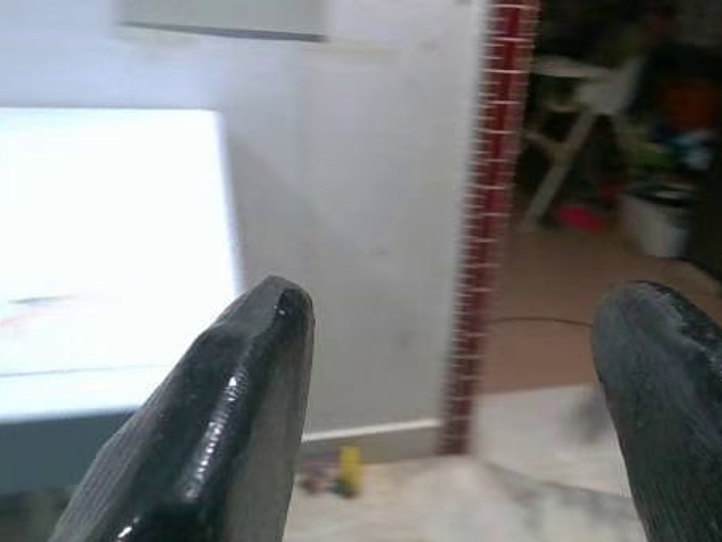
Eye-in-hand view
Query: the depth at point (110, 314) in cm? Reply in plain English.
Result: Its depth is about 37.8cm.
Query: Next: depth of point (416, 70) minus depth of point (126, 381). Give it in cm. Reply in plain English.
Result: Looks like 73.0cm.
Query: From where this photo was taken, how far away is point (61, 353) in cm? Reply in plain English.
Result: The depth is 33.7cm.
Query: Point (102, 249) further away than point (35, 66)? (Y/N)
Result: N.
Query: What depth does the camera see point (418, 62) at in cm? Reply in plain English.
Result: It's about 104.5cm away.
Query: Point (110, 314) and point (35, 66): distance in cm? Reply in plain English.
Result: Somewhere around 72.6cm.
